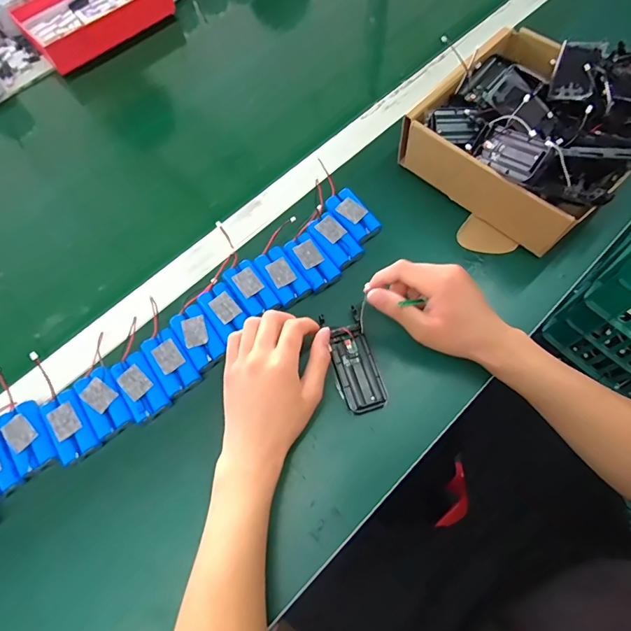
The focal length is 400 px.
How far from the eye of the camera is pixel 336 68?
128.1 cm

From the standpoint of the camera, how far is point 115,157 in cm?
146.5

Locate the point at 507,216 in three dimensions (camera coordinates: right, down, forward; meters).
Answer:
(0.209, -0.108, 0.440)

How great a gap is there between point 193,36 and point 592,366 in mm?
1389

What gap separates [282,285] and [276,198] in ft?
0.389

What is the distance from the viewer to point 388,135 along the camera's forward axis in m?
0.499

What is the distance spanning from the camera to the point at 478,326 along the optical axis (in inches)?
14.53

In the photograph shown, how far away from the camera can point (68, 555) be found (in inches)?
14.45

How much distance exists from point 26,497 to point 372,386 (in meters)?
0.344

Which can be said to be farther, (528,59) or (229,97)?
(229,97)

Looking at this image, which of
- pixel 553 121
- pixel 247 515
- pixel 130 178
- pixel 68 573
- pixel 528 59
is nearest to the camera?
pixel 247 515

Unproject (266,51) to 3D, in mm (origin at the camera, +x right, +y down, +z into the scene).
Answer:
(-159, -853, 1305)

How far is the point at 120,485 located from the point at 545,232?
0.492m

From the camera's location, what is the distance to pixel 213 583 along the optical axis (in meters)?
0.299

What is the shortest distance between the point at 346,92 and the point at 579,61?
1051 mm

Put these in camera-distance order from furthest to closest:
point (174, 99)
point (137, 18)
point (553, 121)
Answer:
point (174, 99) → point (137, 18) → point (553, 121)

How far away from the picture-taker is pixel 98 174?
1.466m

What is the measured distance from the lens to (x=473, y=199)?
0.458 metres

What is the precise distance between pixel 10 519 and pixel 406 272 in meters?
0.433

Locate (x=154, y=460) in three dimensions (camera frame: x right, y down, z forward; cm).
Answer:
(-15.6, 14.0, 39.1)

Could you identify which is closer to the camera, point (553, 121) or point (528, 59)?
point (553, 121)

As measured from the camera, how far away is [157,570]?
1.180 feet

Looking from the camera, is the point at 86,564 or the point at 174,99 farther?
the point at 174,99
